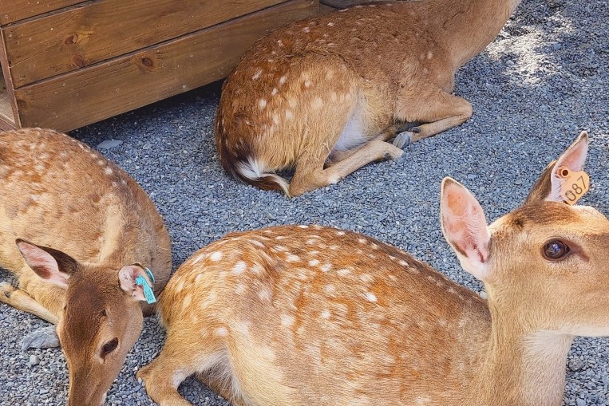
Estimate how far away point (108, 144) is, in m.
5.094
